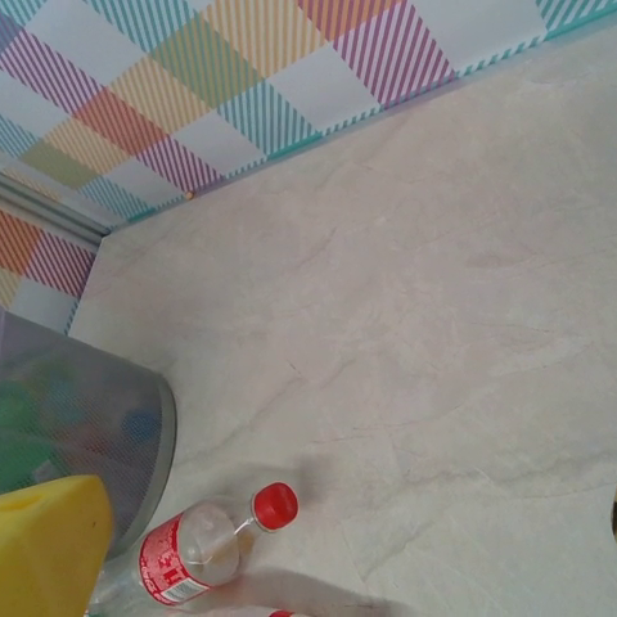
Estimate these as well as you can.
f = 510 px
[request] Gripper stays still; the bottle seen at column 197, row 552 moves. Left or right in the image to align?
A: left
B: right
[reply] B: right
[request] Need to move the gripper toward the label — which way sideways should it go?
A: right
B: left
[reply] B: left
